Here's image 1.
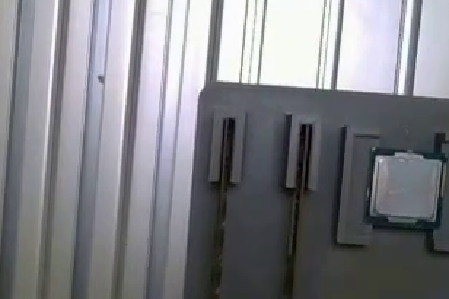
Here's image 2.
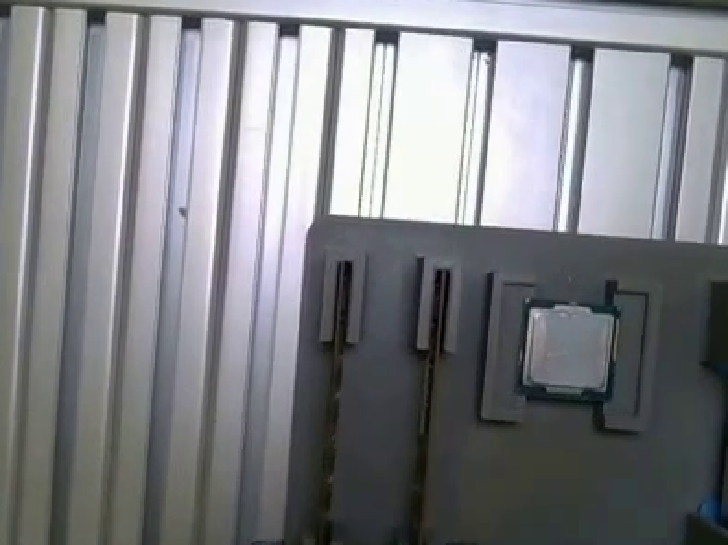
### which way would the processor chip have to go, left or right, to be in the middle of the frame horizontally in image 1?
left

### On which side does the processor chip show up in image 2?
right

